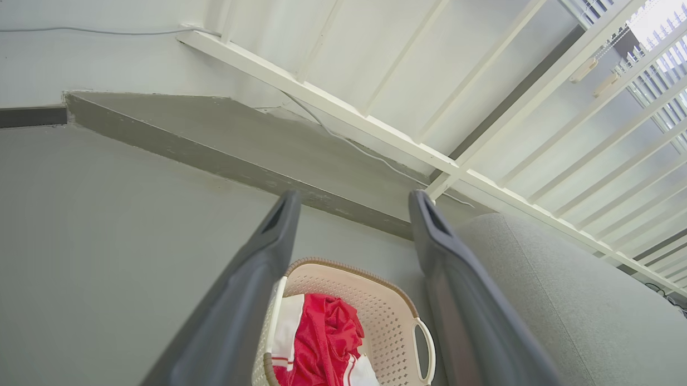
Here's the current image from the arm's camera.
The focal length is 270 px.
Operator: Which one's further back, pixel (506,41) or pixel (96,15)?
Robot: pixel (506,41)
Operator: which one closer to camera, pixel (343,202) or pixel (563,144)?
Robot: pixel (343,202)
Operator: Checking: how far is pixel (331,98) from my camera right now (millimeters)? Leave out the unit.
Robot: 713
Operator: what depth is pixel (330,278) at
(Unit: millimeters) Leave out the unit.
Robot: 519
